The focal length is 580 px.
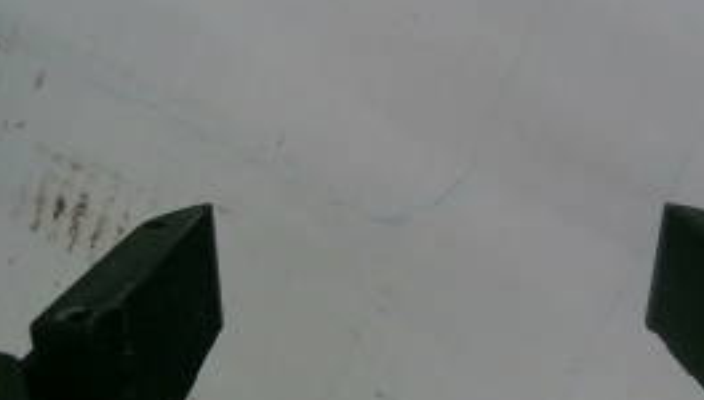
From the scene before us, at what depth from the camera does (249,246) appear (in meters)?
0.249

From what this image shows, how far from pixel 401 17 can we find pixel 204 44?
8.7 cm

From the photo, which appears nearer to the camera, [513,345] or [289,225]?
[513,345]

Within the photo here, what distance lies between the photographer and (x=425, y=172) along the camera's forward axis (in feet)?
0.751

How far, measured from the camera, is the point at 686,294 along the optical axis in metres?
0.088

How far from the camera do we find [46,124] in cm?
27.8

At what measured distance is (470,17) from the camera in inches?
8.84

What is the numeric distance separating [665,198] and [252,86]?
16.9cm

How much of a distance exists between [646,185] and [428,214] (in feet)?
0.267

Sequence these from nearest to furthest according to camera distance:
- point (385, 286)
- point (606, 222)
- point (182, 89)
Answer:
point (606, 222), point (385, 286), point (182, 89)

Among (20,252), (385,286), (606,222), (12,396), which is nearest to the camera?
(12,396)

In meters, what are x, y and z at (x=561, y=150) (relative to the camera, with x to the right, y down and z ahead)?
(0.079, -0.019, 0.215)

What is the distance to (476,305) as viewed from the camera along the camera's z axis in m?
0.223

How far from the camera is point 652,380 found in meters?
0.206

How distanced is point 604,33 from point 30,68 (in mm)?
255

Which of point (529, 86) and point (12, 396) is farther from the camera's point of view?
point (529, 86)

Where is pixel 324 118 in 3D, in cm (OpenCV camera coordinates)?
(-1.1, -3.4, 24.0)

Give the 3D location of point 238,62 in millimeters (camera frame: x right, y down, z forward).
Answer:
(-48, -59, 251)

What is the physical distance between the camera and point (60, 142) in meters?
0.276

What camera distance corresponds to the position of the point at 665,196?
0.205 metres

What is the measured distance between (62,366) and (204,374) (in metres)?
0.199

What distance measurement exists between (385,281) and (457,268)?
29 millimetres

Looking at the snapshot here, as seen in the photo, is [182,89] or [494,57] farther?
[182,89]
